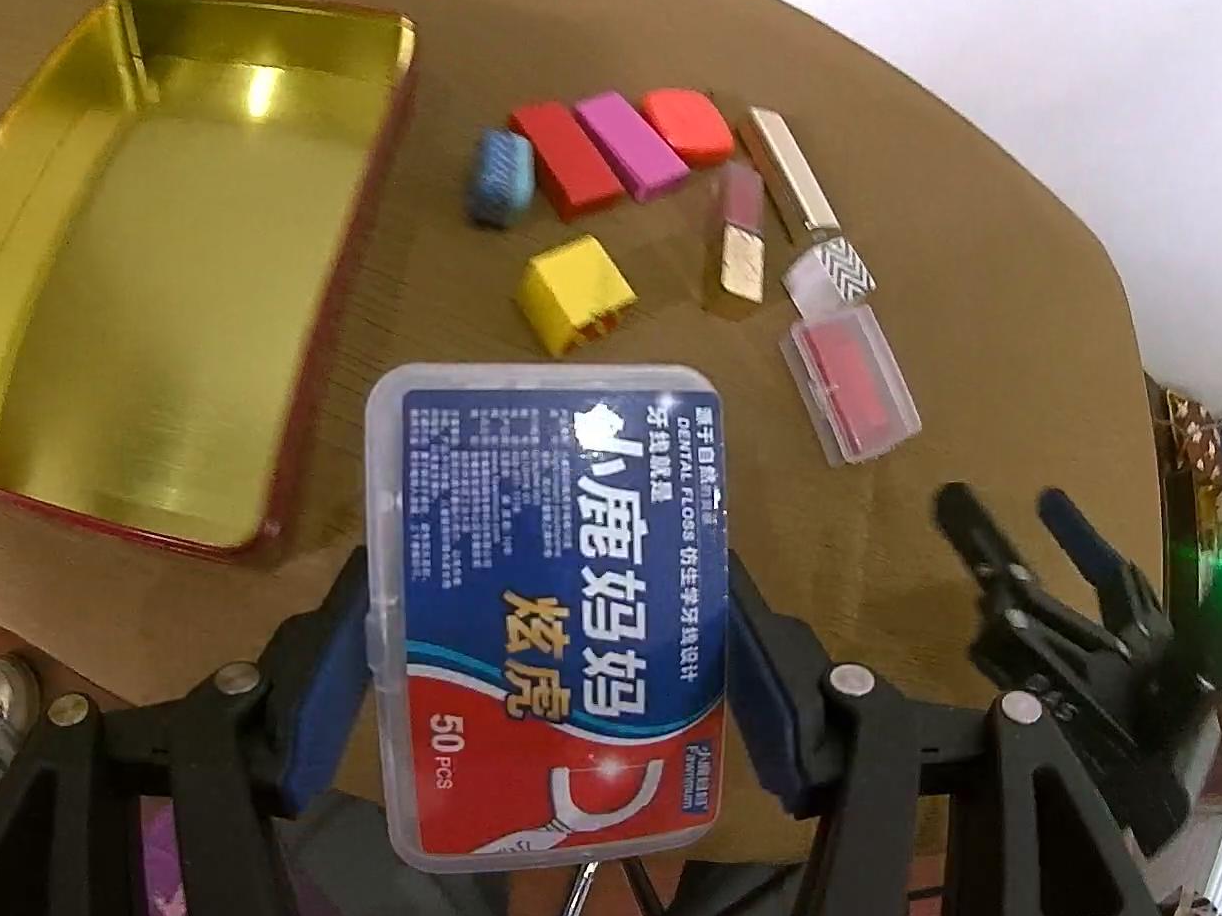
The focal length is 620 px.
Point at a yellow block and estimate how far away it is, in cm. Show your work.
Location: (577, 292)
Opposite edges: (525, 318), (619, 271)
Apparent span = sqrt((619 - 525)^2 + (318 - 271)^2) = 105 px
True span: about 4.1 cm
Distance = focal length * true span / apparent span = 620 * 4.1 / 105 = 24.2 cm
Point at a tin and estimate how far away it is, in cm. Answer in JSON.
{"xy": [135, 292], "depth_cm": 21.1}
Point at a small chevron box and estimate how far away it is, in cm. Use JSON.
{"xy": [830, 282], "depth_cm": 26.2}
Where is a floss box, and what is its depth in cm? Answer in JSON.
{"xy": [550, 622], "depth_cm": 9.4}
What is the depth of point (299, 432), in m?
0.19
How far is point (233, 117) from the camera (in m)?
0.25
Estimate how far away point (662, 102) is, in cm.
29.1
